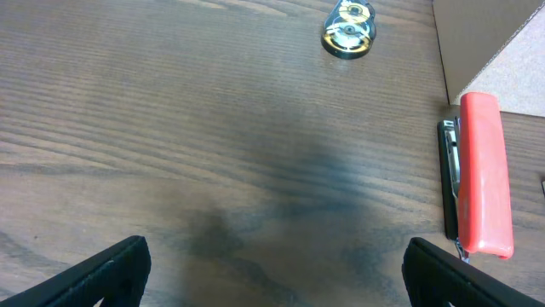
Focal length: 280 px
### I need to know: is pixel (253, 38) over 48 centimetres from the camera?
no

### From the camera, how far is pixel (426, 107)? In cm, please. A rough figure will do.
22

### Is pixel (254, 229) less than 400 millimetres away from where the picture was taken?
yes

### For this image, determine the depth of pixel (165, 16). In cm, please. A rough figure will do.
26

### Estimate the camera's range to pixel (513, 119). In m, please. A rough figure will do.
0.22

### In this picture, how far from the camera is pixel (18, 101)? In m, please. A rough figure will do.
0.22

